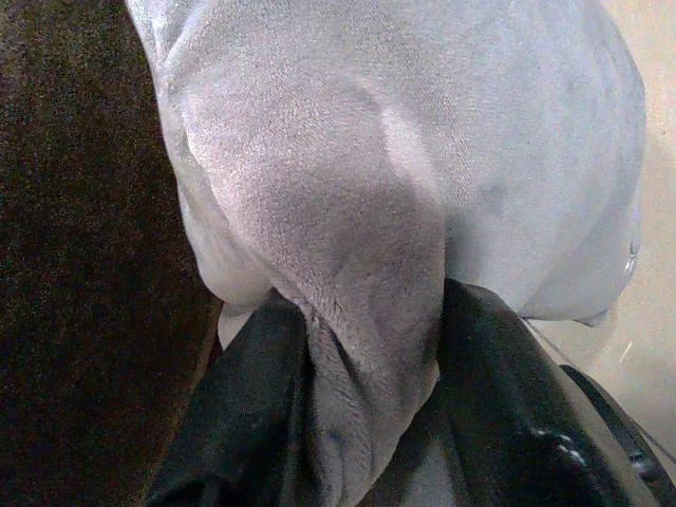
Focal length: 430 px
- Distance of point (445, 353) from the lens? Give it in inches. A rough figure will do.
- 3 inches
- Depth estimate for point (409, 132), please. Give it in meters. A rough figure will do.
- 0.09 meters
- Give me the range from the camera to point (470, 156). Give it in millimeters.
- 97 millimeters
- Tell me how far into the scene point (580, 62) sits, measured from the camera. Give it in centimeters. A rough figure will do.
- 13 centimeters
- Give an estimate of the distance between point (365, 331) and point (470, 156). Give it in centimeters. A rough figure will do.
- 5 centimeters
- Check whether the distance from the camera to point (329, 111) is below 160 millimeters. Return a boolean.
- true
